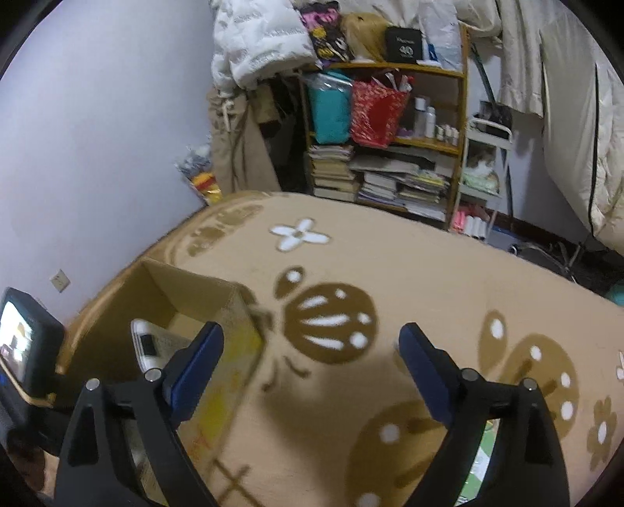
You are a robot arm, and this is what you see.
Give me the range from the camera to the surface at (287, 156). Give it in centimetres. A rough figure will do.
117 centimetres
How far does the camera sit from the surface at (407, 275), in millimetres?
324 millimetres
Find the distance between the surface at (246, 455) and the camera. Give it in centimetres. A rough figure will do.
17 centimetres
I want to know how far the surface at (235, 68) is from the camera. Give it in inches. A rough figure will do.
24 inches
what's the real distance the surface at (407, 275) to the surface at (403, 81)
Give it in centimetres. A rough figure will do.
75 centimetres
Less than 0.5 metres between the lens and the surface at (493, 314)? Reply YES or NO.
YES
